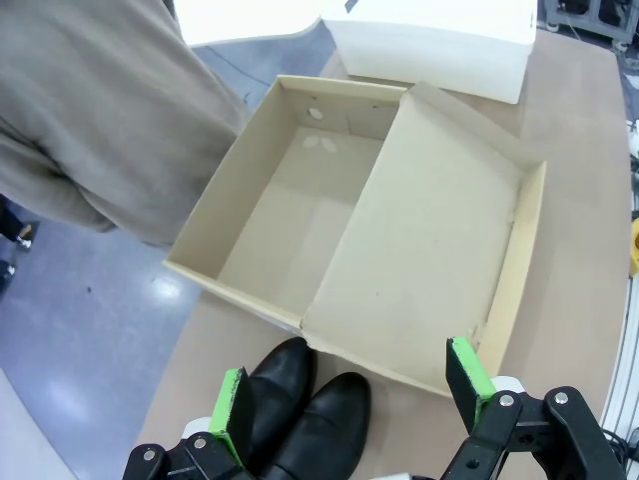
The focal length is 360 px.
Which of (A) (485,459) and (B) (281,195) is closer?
(A) (485,459)

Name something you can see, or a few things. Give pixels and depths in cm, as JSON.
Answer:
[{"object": "box", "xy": [290, 220], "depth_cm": 54.4}, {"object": "shoe toes", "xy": [297, 408], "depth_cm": 40.6}]

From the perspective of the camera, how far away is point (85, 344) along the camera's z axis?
5.362ft

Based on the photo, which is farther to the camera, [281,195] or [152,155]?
[281,195]

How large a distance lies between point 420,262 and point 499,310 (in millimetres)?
120

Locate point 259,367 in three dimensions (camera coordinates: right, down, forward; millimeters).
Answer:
(-86, 137, 439)

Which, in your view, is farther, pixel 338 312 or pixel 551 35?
pixel 551 35

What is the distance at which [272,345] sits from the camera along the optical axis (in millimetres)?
477

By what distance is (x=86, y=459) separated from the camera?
1.38 meters

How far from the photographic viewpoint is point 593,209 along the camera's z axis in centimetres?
42.9

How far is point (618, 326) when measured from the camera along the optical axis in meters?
0.36

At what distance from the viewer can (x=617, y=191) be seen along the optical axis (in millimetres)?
426

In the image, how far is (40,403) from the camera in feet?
5.22

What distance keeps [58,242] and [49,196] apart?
223.0cm

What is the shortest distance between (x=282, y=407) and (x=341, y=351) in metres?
0.12

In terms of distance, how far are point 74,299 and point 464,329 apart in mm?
2159

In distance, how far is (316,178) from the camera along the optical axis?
1.845 feet

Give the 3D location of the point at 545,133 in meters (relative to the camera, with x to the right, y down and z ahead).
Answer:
(0.360, -0.207, 0.495)
